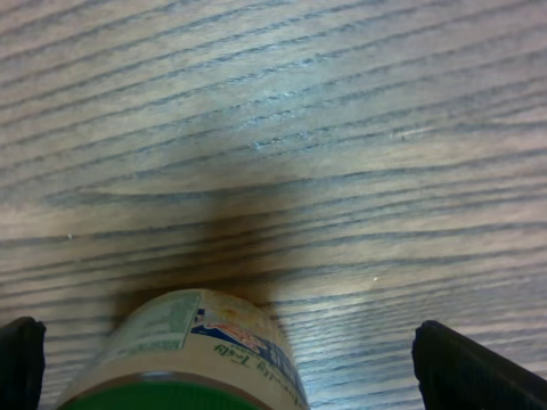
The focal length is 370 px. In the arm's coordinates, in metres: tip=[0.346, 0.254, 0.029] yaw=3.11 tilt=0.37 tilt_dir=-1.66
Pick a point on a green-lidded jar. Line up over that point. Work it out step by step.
Green-lidded jar: pixel (196, 354)
Spot straight below the gripper: (236, 339)
Error right in the picture ≈ -0.008 m
Error up in the picture ≈ 0.002 m
Picture right, in the arm's axes = (cos(yaw), sin(yaw)) = (cos(3.11), sin(3.11)) = (-1.000, 0.032)
Picture up, in the arm's axes = (-sin(yaw), cos(yaw)) = (-0.032, -1.000)
Move = error right · picture right + error up · picture up = -0.008 · (-1.000, 0.032) + 0.002 · (-0.032, -1.000) = (0.008, -0.002) m
Goal = tip + move = (0.346, 0.254) + (0.008, -0.002) = (0.354, 0.252) m
Length of the move = √(0.008² + (-0.002)²) = 0.008 m
Already lined up (within 0.02 m)? 0.008 < 0.02, so yes
